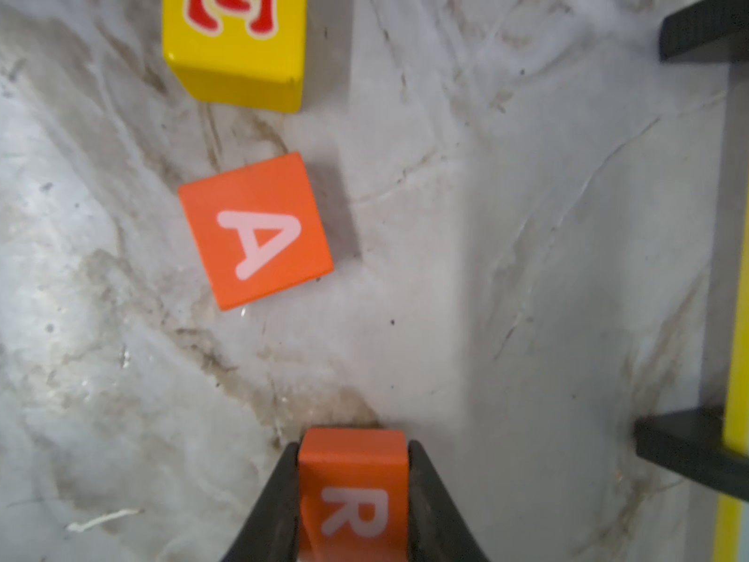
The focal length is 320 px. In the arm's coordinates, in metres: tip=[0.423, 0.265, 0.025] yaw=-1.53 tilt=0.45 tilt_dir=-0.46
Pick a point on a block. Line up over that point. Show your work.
Block: at (253, 217)
Where the gripper would land: (355, 458)
Error right in the picture ≈ -0.028 m
Error up in the picture ≈ 0.065 m
Picture right, in the arm's axes = (cos(yaw), sin(yaw)) = (cos(-1.53), sin(-1.53)) = (0.041, -0.999)
Picture up, in the arm's axes = (-sin(yaw), cos(yaw)) = (0.999, 0.041)
Move = error right * picture right + error up * picture up = -0.028 * (0.041, -0.999) + 0.065 * (0.999, 0.041) = (0.064, 0.031) m
New position = tip + move = (0.423, 0.265) + (0.064, 0.031) = (0.487, 0.296) m
Distance to move = sqrt(0.064^2 + 0.031^2) = 0.071 m
Lined up to begin with (within 0.02 m)? 0.071 >= 0.02, so no
